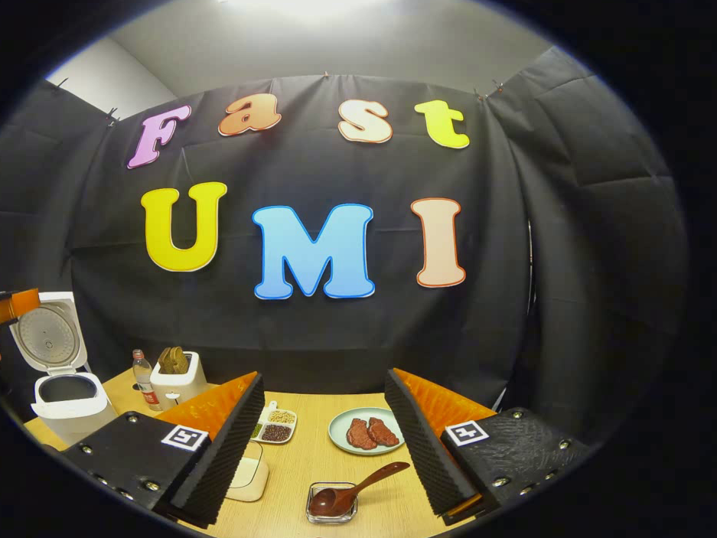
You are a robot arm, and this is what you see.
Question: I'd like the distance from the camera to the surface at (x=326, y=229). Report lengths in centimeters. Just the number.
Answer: 69.9

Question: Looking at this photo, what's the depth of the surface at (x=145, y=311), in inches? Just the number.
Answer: 23.9

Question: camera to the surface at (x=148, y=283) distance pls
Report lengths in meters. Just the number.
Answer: 0.611

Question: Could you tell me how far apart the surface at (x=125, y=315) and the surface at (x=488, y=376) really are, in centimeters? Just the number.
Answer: 138.5

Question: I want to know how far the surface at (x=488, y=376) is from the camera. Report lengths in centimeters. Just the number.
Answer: 75.7

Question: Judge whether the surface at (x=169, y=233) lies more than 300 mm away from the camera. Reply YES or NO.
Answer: YES.

